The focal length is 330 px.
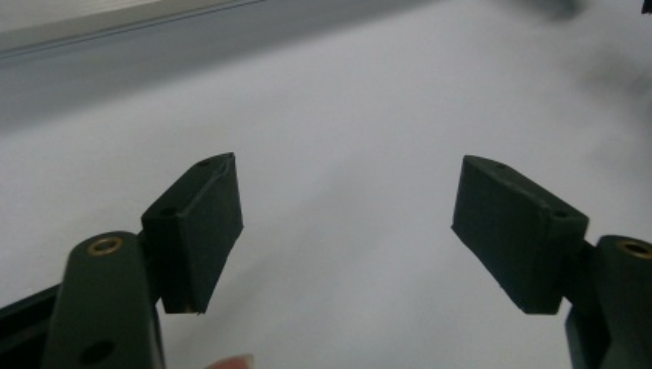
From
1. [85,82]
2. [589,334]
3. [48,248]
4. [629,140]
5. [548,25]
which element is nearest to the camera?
[589,334]

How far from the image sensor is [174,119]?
0.17 metres

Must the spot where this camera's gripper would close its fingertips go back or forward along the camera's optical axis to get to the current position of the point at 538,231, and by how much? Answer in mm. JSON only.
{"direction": "back", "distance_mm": 37}

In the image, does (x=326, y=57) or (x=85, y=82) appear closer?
(x=85, y=82)

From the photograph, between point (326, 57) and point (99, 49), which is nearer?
point (99, 49)

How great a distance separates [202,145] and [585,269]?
0.521 ft

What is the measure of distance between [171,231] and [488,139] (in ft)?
0.69

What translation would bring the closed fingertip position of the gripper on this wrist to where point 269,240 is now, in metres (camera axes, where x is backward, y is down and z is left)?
(-0.042, 0.024, 0.036)

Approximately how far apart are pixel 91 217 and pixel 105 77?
0.08 metres

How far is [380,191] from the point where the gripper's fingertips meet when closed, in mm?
73

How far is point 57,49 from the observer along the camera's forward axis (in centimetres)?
17.7

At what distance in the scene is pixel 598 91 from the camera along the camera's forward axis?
11.17 inches

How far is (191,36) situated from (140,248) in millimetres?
176

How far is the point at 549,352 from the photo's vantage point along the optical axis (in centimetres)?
15.7

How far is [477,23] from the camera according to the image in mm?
290

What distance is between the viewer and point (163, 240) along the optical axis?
7.2cm

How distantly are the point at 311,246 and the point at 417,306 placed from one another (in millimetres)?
57

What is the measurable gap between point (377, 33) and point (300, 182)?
148 mm

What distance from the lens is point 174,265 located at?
0.07 metres

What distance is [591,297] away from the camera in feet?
0.22

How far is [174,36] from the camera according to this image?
202mm

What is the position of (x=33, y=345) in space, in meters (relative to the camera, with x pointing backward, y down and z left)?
(-0.059, 0.029, 0.052)

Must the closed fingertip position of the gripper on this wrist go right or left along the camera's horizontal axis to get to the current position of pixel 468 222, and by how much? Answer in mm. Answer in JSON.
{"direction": "right", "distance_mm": 34}

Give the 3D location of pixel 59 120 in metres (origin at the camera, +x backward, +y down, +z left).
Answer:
(-0.158, -0.031, 0.127)

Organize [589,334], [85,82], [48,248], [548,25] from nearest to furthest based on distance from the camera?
1. [589,334]
2. [48,248]
3. [85,82]
4. [548,25]

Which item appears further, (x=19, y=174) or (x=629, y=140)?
(x=629, y=140)

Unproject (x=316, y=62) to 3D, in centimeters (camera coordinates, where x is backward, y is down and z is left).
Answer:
(-22.0, -8.1, 0.7)
